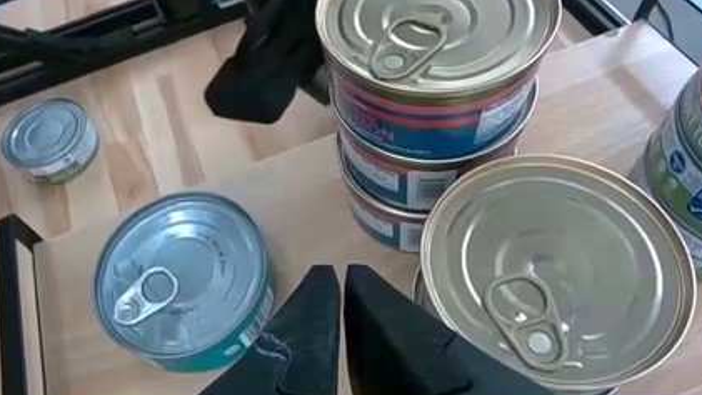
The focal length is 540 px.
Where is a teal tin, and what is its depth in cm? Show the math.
Position in the image: (184, 282)
Opposite edges: (146, 357), (231, 202)
Span in pixels = √((231 - 146)² + (357 - 202)²) = 177 px
True span ≈ 8.3 cm
Distance = focal length · true span / span in pixels = 540 · 8.3 / 177 = 25.3 cm
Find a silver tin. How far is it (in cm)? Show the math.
Position in the image: (50, 140)
Opposite edges: (22, 171), (83, 110)
Span in pixels = √((83 - 22)² + (171 - 110)²) = 86 px
True span ≈ 8.3 cm
Distance = focal length · true span / span in pixels = 540 · 8.3 / 86 = 52.1 cm
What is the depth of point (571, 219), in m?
0.188
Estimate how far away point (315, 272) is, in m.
0.101
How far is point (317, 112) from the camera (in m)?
0.535
